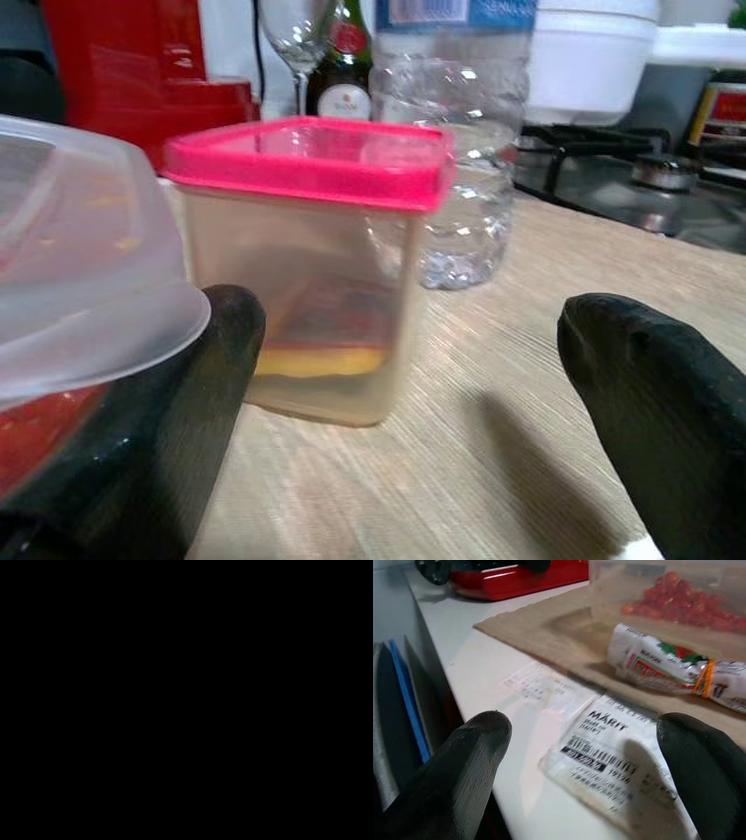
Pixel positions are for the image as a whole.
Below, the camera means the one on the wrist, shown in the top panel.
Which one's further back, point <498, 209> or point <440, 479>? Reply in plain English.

As for point <498, 209> and point <440, 479>, the farther away is point <498, 209>.

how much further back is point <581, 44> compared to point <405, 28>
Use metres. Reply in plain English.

With point <405, 28> set to zero depth, point <581, 44> sits at 0.251 meters.

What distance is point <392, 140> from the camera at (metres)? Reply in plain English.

Point <392, 140> lies at roughly 0.163 meters from the camera.

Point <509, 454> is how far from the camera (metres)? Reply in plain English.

Point <509, 454> is at a depth of 0.117 meters.

